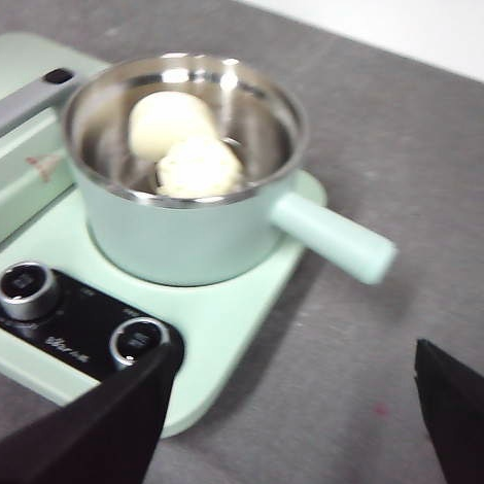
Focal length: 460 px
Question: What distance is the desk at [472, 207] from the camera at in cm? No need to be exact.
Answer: about 51 cm

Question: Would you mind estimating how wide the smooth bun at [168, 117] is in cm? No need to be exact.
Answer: about 4 cm

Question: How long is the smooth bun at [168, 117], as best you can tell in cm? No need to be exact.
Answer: about 6 cm

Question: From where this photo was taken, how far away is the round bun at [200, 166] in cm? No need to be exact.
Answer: about 31 cm

